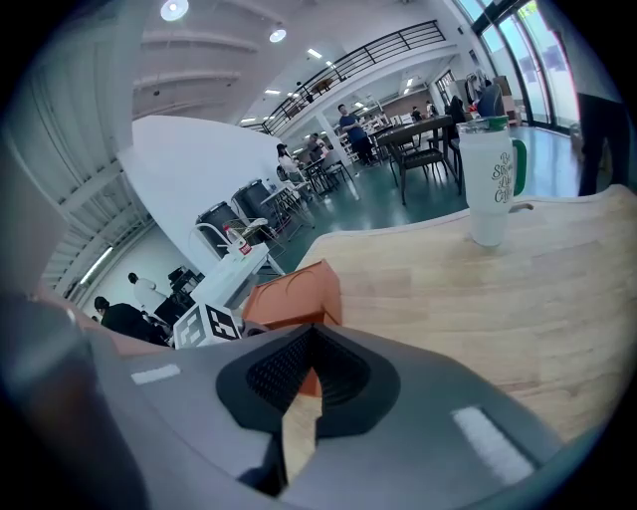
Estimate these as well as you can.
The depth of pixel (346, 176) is 362.2 cm.
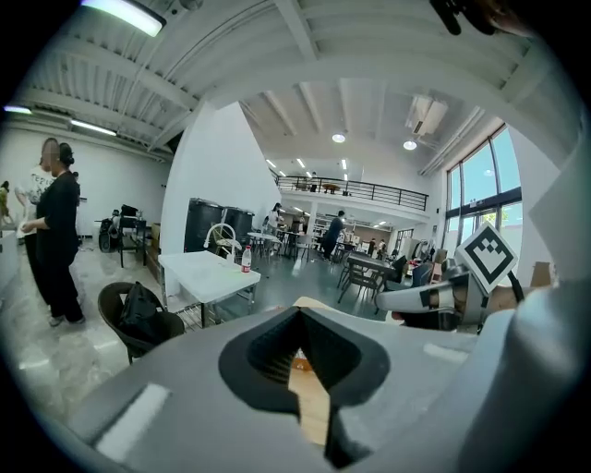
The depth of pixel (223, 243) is 181.6 cm.
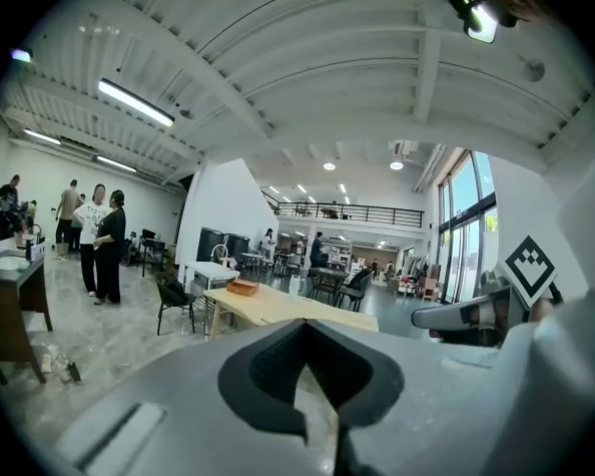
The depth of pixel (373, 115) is 134.0 cm.
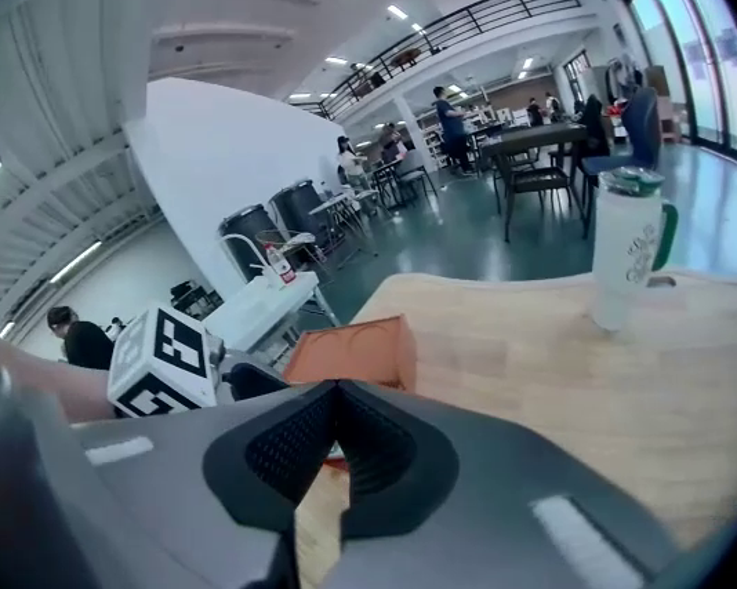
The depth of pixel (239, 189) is 209.2 cm.
